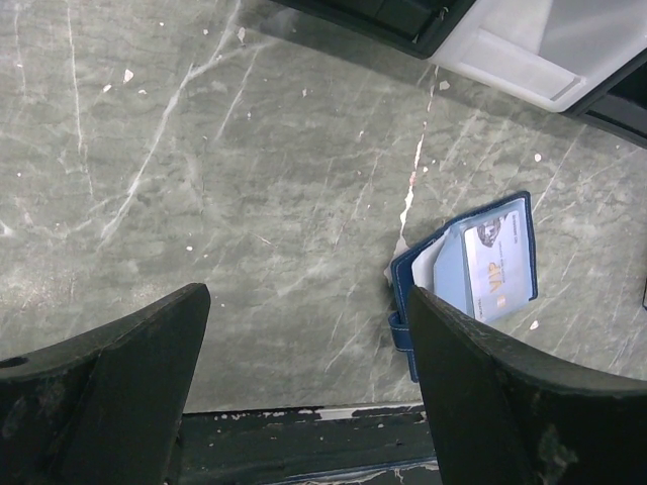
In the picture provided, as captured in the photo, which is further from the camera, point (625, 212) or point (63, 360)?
point (625, 212)

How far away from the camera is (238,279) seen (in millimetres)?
263

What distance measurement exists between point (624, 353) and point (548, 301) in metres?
0.158

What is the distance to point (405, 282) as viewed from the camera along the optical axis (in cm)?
27.5

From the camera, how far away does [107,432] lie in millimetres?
79

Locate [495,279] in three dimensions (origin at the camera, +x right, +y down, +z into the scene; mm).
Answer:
(143, 28, 325)

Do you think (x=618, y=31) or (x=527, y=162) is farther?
(x=527, y=162)

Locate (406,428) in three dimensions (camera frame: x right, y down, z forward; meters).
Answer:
(0.075, 0.163, 0.350)

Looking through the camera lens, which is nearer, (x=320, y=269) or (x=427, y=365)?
(x=427, y=365)

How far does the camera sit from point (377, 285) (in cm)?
30.2

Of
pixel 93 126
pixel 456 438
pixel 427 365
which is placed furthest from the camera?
pixel 93 126

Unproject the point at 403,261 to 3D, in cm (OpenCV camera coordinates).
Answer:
(5.6, 1.1, 27.3)

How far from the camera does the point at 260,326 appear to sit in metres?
0.276

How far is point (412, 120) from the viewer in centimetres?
28.0

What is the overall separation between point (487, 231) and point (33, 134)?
0.994 ft

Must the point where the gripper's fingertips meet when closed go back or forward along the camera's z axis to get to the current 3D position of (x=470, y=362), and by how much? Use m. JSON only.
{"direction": "back", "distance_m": 0.066}

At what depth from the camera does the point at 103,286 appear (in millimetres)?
234

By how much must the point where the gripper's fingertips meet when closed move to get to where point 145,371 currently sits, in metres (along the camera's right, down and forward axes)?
(-0.044, 0.012, -0.054)

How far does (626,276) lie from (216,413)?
42.4 centimetres

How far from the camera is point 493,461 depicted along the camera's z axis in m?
0.075

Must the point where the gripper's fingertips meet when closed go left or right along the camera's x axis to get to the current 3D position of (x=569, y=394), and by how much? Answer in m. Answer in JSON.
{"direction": "right", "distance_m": 0.030}

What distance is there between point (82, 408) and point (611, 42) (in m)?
0.336

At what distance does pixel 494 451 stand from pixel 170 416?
0.085 m

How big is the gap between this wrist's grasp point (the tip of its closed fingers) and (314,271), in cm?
13.2

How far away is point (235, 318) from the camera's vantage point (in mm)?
268

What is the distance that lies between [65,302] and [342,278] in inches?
6.92

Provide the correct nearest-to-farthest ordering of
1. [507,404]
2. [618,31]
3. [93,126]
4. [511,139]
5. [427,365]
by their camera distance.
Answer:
1. [507,404]
2. [427,365]
3. [93,126]
4. [618,31]
5. [511,139]
